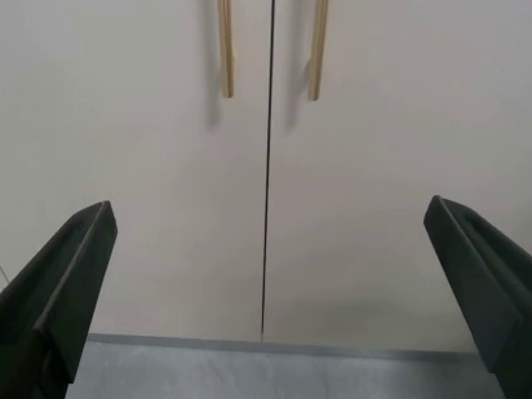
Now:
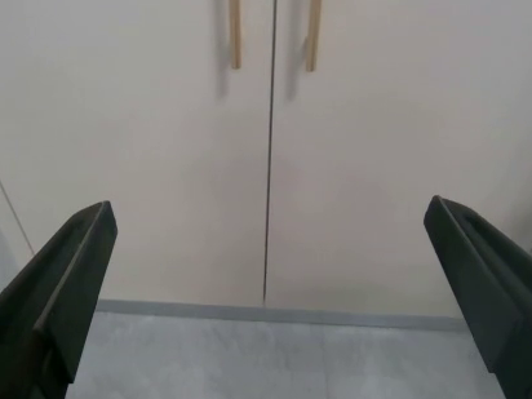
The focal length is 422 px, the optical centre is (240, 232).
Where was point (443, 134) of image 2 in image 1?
[463, 166]
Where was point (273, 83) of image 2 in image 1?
[271, 110]
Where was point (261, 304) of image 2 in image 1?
[259, 337]
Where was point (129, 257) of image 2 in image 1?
[115, 291]
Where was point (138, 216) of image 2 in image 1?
[124, 250]
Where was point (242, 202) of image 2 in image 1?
[237, 236]
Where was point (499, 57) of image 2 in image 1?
[530, 82]
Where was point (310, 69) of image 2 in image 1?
[313, 96]
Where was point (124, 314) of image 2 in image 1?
[113, 344]
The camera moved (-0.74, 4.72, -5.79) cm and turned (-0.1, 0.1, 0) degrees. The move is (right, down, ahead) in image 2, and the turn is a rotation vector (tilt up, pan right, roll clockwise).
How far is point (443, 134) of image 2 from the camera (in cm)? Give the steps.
Match in image 1: (463, 166)
Lens distortion: small
Without the rotation = (463, 166) rotated by (0.1, -0.1, 0) degrees = (462, 165)
Parallax in y = 165 - 134 = 31 px
Pixels from centre = 165 - 232 = -67 px
Depth = (focal length * move down - pixels from centre * move ahead) / parallax = (422 * 4.72 - (-67) * (-5.79)) / 31 = (1991.84 - 387.93) / 31 = 1603.91 / 31 = 51.7 cm
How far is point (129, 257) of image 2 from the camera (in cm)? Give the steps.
Match in image 1: (115, 291)
Lens distortion: small
Without the rotation = (115, 291) rotated by (0.1, -0.1, 0) degrees = (114, 290)
Parallax in y = 290 - 257 = 33 px
Pixels from centre = 290 - 232 = 58 px
Depth = (focal length * move down - pixels from centre * move ahead) / parallax = (422 * 4.72 - 58 * (-5.79)) / 33 = (1991.84 - (-335.82)) / 33 = 2327.66 / 33 = 70.5 cm
